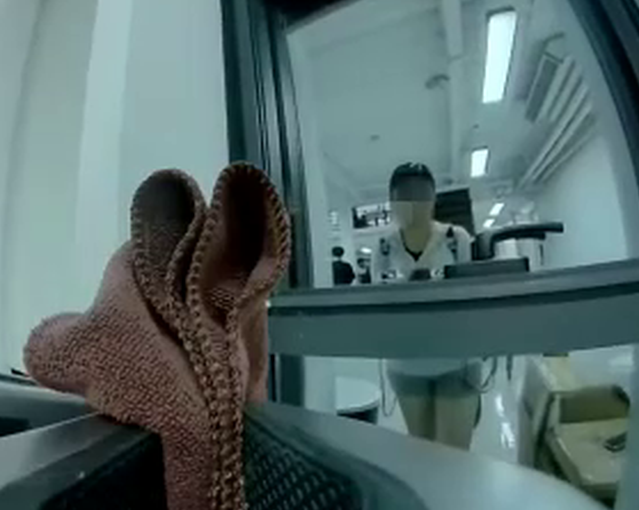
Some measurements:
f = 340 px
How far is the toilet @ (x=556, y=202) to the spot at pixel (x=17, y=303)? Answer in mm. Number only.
not in view
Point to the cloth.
(x=198, y=307)
